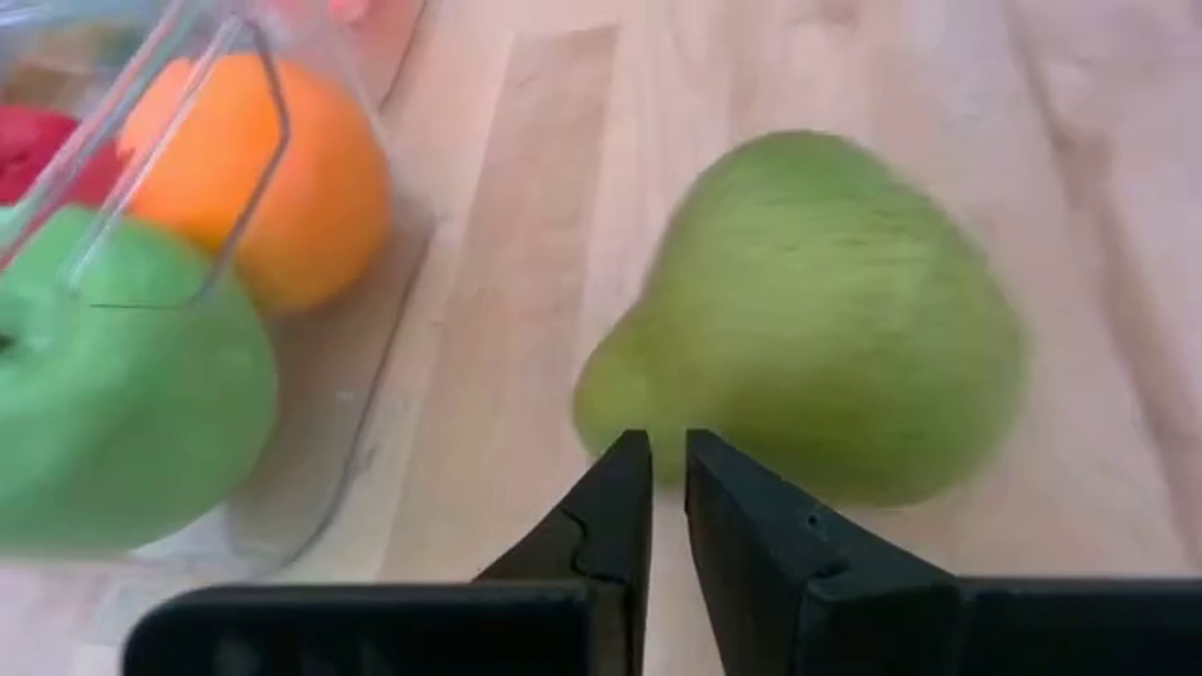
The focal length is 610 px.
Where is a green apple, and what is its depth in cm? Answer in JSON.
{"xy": [136, 384], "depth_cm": 11.8}
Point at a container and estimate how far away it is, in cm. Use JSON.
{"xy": [252, 526], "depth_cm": 18.2}
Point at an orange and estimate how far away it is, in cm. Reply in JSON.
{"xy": [314, 235], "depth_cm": 17.9}
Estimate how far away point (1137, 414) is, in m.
0.14
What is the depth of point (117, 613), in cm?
17.8
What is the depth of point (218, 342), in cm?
14.1
